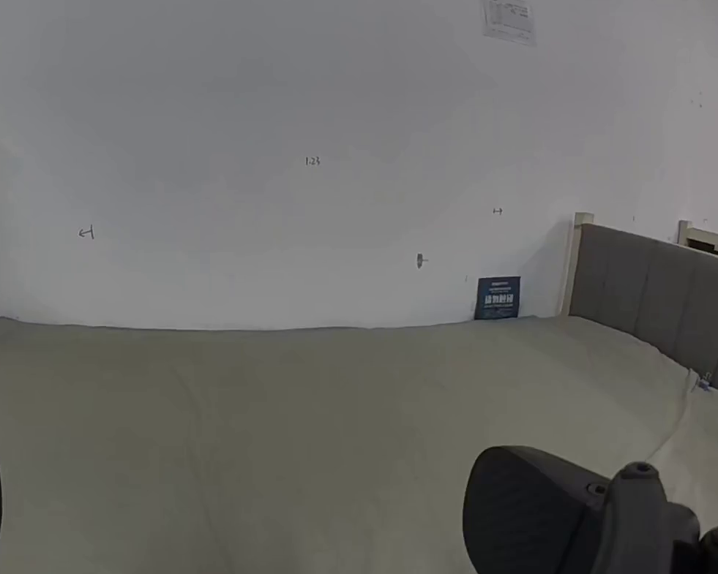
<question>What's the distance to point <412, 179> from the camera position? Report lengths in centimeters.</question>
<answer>121.2</answer>
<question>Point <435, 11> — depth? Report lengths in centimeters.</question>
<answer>109.7</answer>
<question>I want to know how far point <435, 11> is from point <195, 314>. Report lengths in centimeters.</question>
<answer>117.8</answer>
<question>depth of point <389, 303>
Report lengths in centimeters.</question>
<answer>129.3</answer>
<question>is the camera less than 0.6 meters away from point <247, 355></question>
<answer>Nope</answer>
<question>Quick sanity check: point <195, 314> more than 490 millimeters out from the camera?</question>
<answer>Yep</answer>
